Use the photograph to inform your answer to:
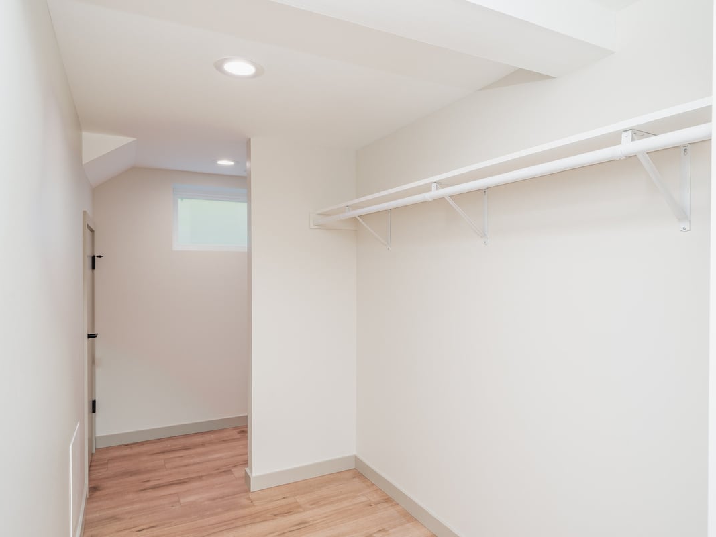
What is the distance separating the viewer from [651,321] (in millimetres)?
1582

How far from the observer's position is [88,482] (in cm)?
336

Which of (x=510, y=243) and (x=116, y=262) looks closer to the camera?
(x=510, y=243)

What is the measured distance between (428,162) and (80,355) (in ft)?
7.59

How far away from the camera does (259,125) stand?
3005mm

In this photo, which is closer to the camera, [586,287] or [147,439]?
[586,287]

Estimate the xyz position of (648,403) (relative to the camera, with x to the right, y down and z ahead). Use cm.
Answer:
(98, 46, 160)

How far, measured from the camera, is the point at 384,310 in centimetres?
323

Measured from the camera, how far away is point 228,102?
2.58 meters

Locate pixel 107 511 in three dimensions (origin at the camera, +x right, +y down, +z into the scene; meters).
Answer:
(-1.52, 1.48, 2.96)

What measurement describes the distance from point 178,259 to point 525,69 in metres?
3.40

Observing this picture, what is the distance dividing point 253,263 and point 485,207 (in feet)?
5.47

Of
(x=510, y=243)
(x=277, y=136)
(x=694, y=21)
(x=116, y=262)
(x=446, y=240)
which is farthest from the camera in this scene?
(x=116, y=262)

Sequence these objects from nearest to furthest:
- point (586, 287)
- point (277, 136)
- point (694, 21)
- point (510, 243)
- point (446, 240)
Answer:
point (694, 21), point (586, 287), point (510, 243), point (446, 240), point (277, 136)

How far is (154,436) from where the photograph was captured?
13.9 ft

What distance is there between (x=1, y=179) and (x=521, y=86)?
1930mm

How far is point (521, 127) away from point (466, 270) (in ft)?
2.43

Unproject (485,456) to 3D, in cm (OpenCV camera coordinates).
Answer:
(62, 92, 234)

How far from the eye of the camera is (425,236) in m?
2.80

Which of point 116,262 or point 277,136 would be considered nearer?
point 277,136

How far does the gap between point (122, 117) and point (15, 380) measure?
204 centimetres

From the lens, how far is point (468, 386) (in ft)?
8.06

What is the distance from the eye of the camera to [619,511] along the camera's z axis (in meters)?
1.69
